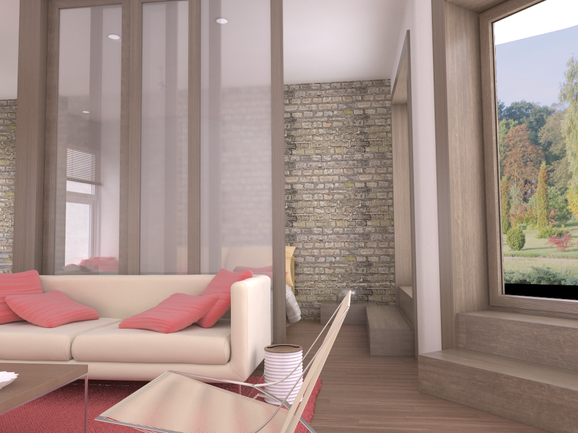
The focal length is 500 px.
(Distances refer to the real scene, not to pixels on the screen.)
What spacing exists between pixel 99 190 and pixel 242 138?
134 centimetres

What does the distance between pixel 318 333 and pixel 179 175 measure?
2.51 metres

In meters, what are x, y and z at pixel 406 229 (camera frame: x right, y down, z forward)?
(1.46, 0.16, 6.21)

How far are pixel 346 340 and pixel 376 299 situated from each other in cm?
161

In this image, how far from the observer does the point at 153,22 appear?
4.31m

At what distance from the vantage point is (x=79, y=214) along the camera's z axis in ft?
14.2

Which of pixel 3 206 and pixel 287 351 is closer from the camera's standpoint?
pixel 287 351

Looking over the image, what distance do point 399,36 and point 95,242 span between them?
376 centimetres

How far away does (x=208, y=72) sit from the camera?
4.17 m

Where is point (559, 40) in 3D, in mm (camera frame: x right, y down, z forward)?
(1807, -1177, 3350)

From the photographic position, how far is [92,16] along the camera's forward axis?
4438mm

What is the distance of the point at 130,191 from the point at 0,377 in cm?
229

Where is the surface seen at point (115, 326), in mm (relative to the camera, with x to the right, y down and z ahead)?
(-1173, 746, 3384)

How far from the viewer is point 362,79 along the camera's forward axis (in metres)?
6.82

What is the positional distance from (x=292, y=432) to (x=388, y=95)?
5.83 meters

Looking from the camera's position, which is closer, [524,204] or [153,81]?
[524,204]

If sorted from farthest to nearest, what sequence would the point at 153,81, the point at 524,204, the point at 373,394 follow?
the point at 153,81 → the point at 524,204 → the point at 373,394

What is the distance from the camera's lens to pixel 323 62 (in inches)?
243

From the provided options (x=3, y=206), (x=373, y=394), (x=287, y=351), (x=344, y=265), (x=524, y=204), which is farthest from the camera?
(x=3, y=206)

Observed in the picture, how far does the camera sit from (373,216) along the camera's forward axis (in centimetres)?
671

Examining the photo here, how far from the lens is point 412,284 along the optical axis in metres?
4.34

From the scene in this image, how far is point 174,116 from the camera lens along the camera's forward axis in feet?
13.9

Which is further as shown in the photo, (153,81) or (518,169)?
(153,81)
